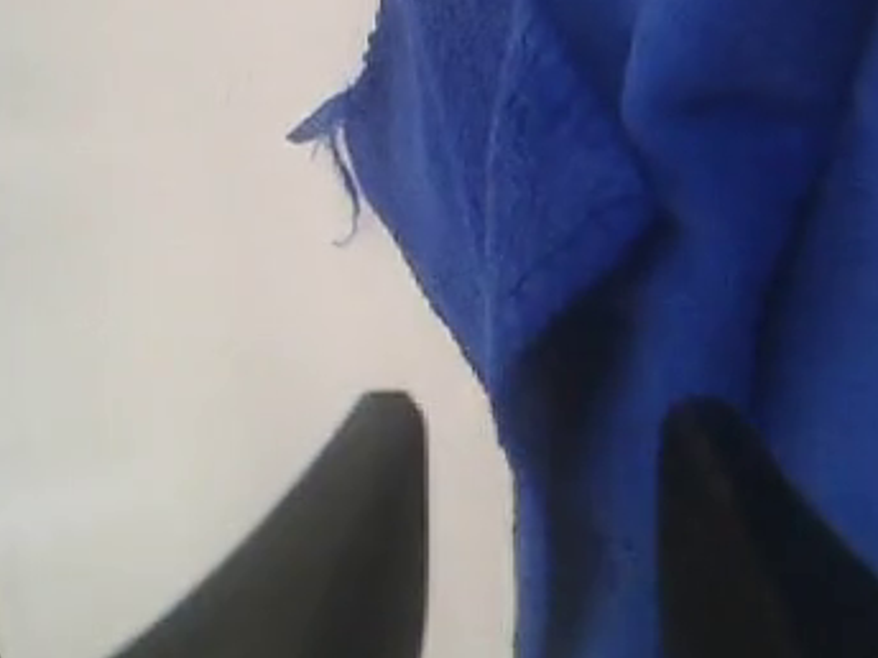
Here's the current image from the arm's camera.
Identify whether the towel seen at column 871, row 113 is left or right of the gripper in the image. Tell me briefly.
right
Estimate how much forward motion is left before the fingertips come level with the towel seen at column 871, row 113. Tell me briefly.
3.9 cm.
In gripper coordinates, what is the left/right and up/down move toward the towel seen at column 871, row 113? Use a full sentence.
It's 4.0 cm right and 2.6 cm up in the gripper's frame.
